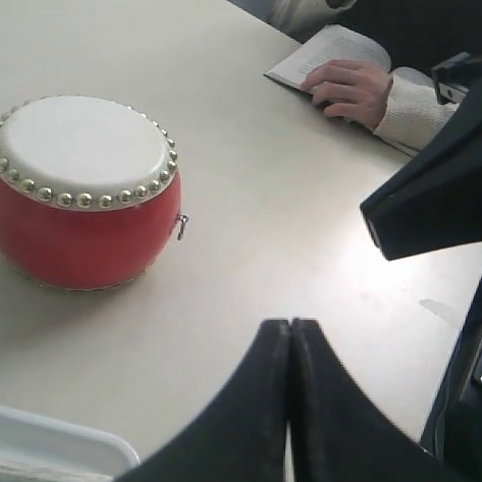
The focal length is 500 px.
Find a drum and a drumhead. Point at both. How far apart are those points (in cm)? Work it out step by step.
Drum: at (77, 185), depth: about 31.1 cm
Drumhead: at (79, 153), depth: about 32.9 cm
Offset across the image: about 2.3 cm
Depth offset = 32.9 - 31.1 = 1.8 cm
Total distance = sqrt(offset across the image^2 + depth offset^2) = sqrt(2.3^2 + 1.8^2) = 2.9 cm
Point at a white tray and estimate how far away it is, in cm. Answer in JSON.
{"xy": [4, 433], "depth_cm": 29.8}
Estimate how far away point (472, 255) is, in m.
0.57
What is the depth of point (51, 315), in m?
0.36
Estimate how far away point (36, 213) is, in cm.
31.2
